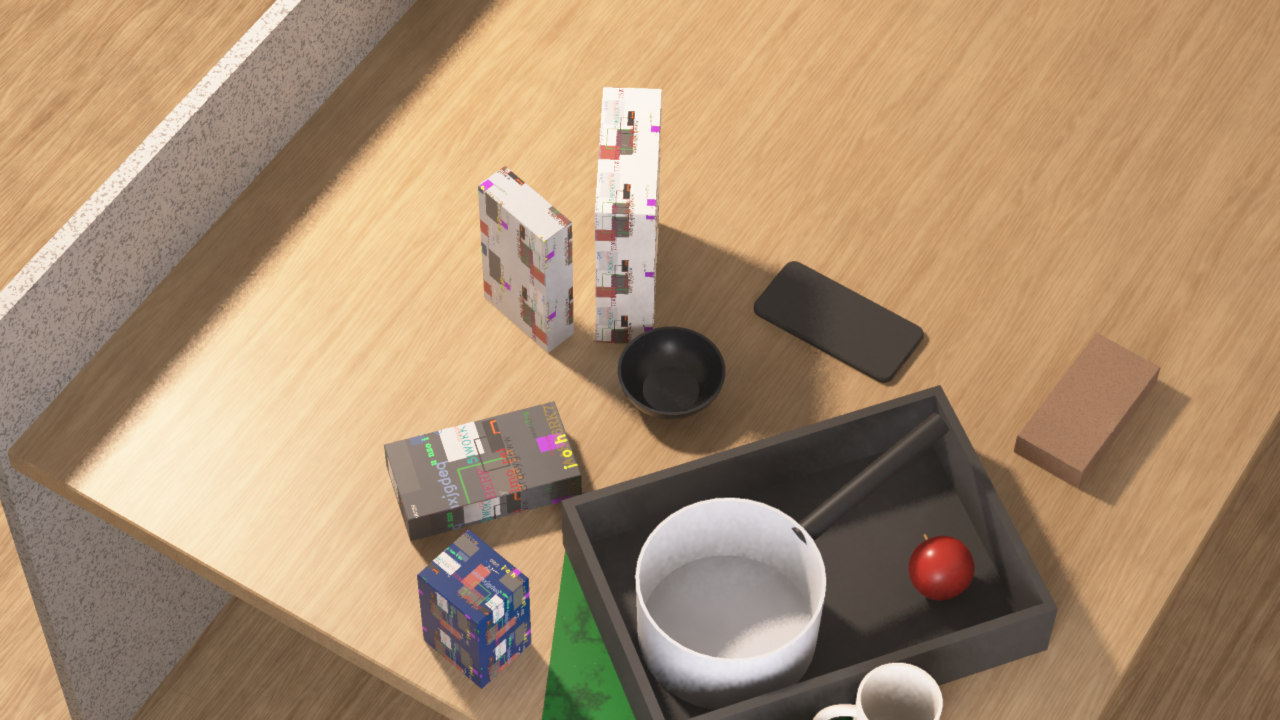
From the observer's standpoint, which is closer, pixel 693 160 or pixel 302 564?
pixel 302 564

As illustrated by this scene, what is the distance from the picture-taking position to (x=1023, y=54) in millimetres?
3012

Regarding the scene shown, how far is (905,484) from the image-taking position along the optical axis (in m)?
2.691

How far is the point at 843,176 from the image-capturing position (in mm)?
2913

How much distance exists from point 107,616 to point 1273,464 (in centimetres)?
142.0

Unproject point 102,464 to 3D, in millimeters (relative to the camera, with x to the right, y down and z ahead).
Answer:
(-514, 100, 2699)

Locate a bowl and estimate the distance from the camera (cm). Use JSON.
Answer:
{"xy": [671, 372], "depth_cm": 276.3}

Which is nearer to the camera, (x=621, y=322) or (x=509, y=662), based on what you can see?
(x=509, y=662)

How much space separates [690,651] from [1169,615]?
1041 millimetres

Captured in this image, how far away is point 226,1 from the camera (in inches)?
152.99

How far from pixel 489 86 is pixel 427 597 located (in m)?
0.684

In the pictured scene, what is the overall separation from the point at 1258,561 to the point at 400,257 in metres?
1.171

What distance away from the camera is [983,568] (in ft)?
8.655

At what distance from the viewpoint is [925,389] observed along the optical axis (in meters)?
2.667

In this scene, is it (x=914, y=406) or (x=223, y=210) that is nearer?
(x=914, y=406)

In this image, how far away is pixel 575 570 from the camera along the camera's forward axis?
2.626 m

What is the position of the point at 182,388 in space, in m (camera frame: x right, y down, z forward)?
(-0.446, 0.028, 2.751)

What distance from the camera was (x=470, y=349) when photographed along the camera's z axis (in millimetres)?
2781
